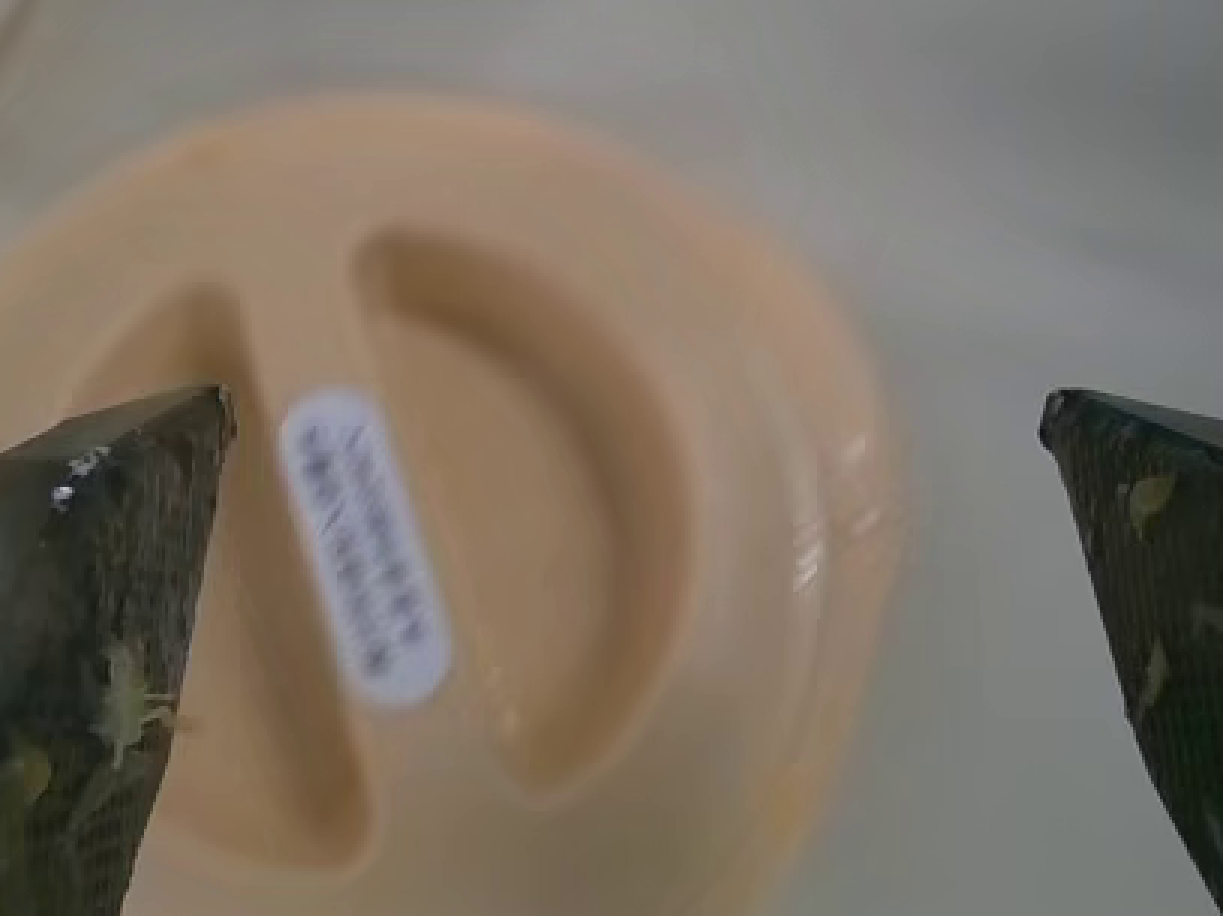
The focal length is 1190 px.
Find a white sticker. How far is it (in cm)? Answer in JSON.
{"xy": [338, 458], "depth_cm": 14.8}
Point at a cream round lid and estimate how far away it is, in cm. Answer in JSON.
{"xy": [560, 539], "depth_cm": 15.4}
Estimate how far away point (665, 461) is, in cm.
15.2
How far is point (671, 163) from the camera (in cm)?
19.4
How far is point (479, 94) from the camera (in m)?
0.199
